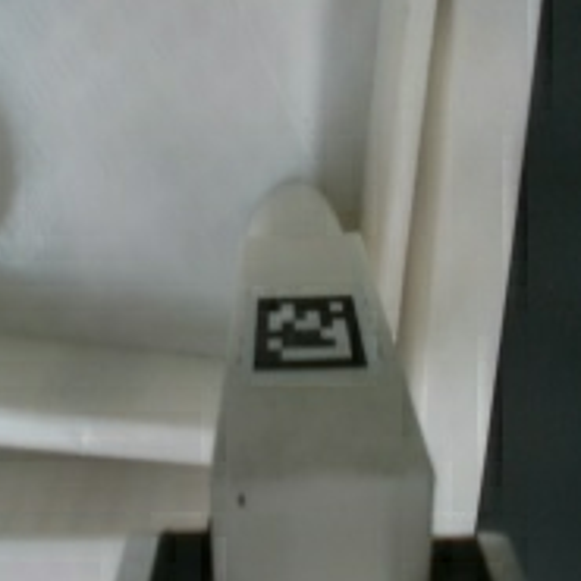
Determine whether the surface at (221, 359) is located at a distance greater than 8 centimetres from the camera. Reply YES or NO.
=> YES.
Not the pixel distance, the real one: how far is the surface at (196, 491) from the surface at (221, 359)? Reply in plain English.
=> Straight line: 2.5 centimetres.
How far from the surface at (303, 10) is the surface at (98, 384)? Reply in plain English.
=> About 8.6 centimetres.
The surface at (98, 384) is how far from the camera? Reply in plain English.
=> Approximately 14.7 centimetres.
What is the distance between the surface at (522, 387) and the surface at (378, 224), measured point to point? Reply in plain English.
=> That's roughly 7.5 centimetres.
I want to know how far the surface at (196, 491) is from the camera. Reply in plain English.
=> It's 15.4 centimetres away.
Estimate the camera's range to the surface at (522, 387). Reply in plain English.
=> I'd estimate 17.5 centimetres.
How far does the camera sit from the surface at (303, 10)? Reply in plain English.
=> Estimated at 14.1 centimetres.
